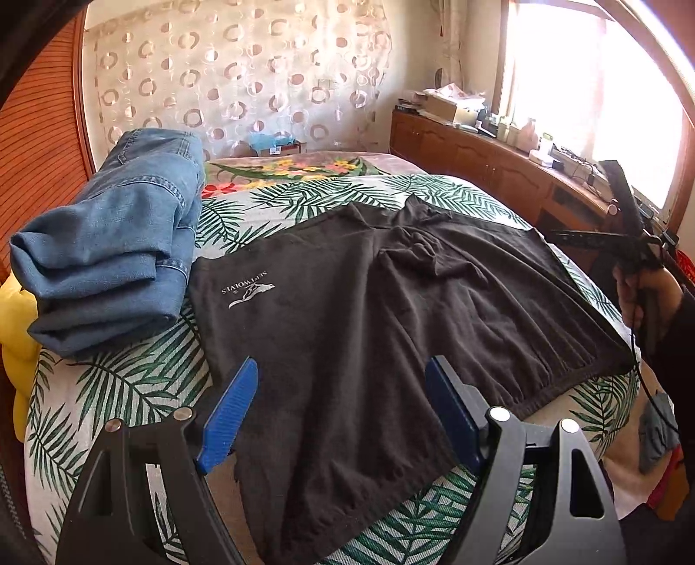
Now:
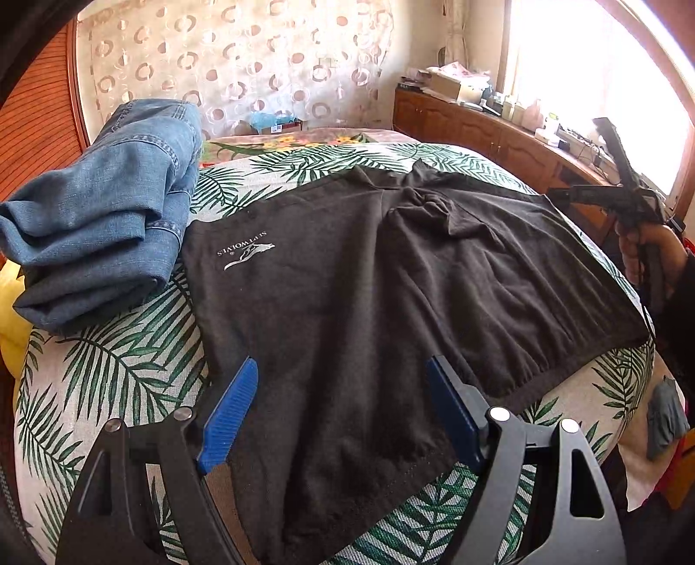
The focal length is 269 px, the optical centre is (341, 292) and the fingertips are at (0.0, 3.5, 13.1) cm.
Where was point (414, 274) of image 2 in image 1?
[400, 315]
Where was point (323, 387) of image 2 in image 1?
[318, 414]
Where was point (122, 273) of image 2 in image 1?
[136, 310]
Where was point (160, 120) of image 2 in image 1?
[166, 158]
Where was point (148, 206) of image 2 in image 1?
[159, 248]
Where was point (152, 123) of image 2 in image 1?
[159, 161]
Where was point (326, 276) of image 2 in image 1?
[320, 314]
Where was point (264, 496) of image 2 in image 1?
[267, 504]
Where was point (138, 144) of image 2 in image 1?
[147, 186]
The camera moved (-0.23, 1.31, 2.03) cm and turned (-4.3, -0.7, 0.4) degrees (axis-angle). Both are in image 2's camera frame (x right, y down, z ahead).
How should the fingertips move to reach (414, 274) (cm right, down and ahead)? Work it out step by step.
Match in image 1: (400, 315)
Lens distortion: small
Corrected for the turn = (400, 315) rotated by (4.3, 0.7, -0.4) degrees = (403, 294)
Parallax in y = 294 - 274 = 20 px
Pixels from centre = 294 - 292 = 2 px
Depth = (focal length * move down - pixels from centre * move ahead) / parallax = (269 * 1.31 - 2 * 2.03) / 20 = (352.39 - 4.06) / 20 = 348.33 / 20 = 17.4 cm
Right of the camera ≈ 4.9 cm
Down from the camera ≈ -1.2 cm
From the fingertips = (right, down, depth) - fingertips = (4.9, -1.2, 17.4) - (0.0, 3.5, 13.1) = (4.9, -4.7, 4.3) cm
Would closing now pinch that exact spot? no
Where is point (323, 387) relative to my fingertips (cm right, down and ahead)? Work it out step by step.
Match in image 1: (318, 414)
Lens distortion: small
Corrected for the turn = (318, 414) rotated by (4.3, 0.7, -0.4) degrees = (323, 390)
Parallax in y = 390 - 387 = 3 px, too small to triangulate
Depth ≈ 11.9 cm
Right of the camera ≈ -0.8 cm
Down from the camera ≈ 4.4 cm
From the fingertips = (right, down, depth) - fingertips = (-0.8, 4.4, 11.9) - (0.0, 3.5, 13.1) = (-0.8, 0.9, -1.2) cm
Would closing now pinch that exact spot? yes
